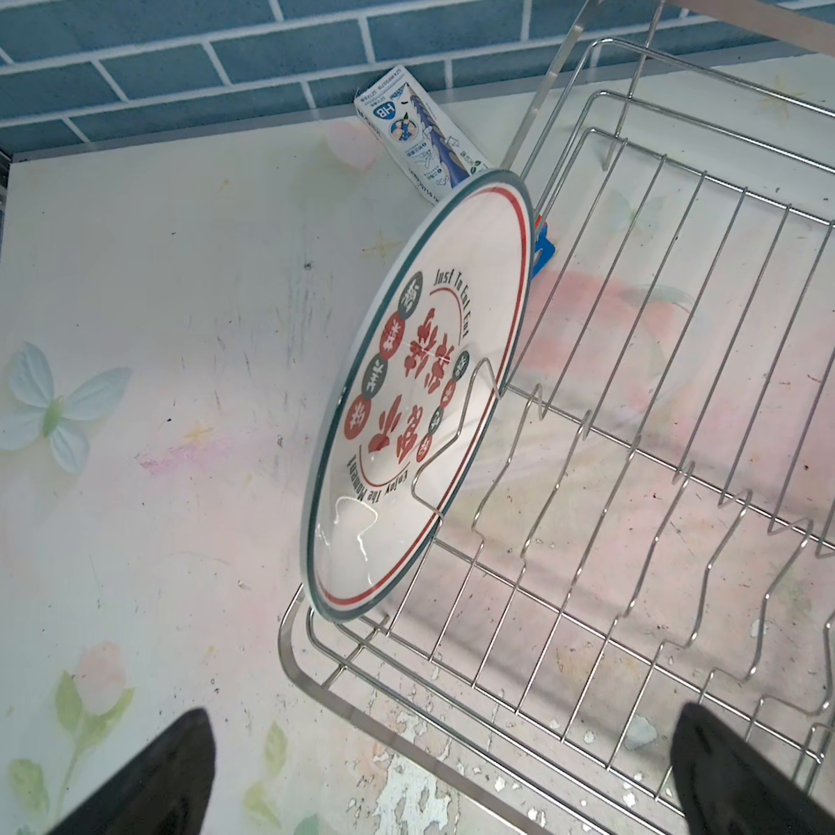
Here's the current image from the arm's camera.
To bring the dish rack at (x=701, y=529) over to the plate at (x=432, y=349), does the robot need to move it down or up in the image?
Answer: Up.
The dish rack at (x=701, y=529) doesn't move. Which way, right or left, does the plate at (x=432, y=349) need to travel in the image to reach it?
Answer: Right.
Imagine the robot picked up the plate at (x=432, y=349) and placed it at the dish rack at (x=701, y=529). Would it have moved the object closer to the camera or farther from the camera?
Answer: Farther.
